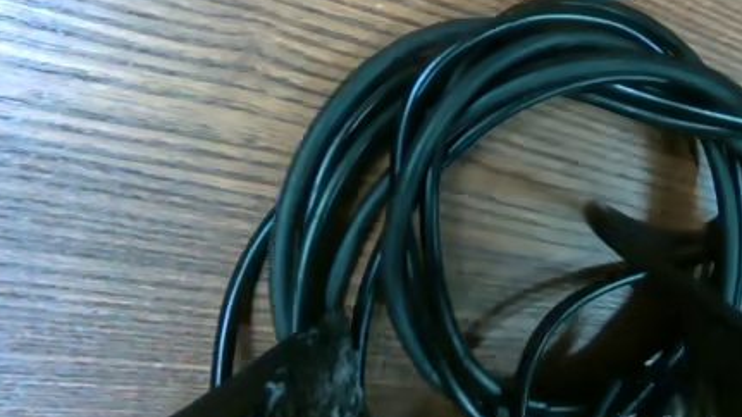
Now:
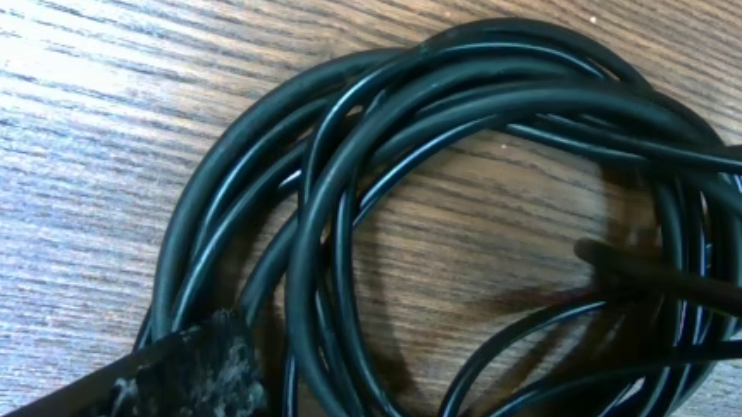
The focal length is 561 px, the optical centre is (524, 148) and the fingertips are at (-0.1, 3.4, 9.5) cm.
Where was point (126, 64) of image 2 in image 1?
[28, 64]
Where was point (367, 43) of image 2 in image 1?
[295, 37]
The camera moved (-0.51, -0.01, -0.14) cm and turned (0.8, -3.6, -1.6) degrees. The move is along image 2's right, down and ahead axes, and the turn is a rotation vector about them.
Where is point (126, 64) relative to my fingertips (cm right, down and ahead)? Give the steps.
In image 1: (28, 64)
Lens distortion: small
Corrected for the turn = (28, 64) rotated by (-0.8, 3.6, 1.6) degrees = (91, 63)
Shift in x = 91 - 126 = -35 px
Pixels from centre = 91 - 524 = -433 px
Depth = (focal length * move right - pixels from centre * move ahead) / shift = (561 * (-0.51) - (-433) * (-0.14)) / (-35) = (-286.11 - 60.62) / (-35) = -346.73 / (-35) = 9.9 cm
Right of the camera = (x - centre x) * depth / focal length = (126 - 524) * 9.9 / 561 = -7.0 cm
Down from the camera = (y - centre y) * depth / focal length = (64 - 148) * 9.9 / 561 = -1.5 cm
From the fingertips = (right, down, depth) - fingertips = (-7.0, -1.5, 9.9) - (-0.1, 3.4, 9.5) = (-6.9, -4.9, 0.4) cm
Between the fingers? no
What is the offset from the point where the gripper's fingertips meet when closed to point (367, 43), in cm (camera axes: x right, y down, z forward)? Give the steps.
In image 1: (295, 37)
Lens distortion: small
Corrected for the turn = (295, 37) rotated by (-0.8, 3.6, 1.6) degrees = (339, 42)
Shift in x = 339 - 367 = -28 px
Pixels from centre = 339 - 524 = -185 px
Depth = (focal length * move right - pixels from centre * move ahead) / shift = (561 * (-0.51) - (-185) * (-0.14)) / (-28) = (-286.11 - 25.9) / (-28) = -312.01 / (-28) = 11.1 cm
Right of the camera = (x - centre x) * depth / focal length = (367 - 524) * 11.1 / 561 = -3.1 cm
Down from the camera = (y - centre y) * depth / focal length = (43 - 148) * 11.1 / 561 = -2.1 cm
From the fingertips = (right, down, depth) - fingertips = (-3.1, -2.1, 11.1) - (-0.1, 3.4, 9.5) = (-3.0, -5.5, 1.6) cm
Between the fingers? no
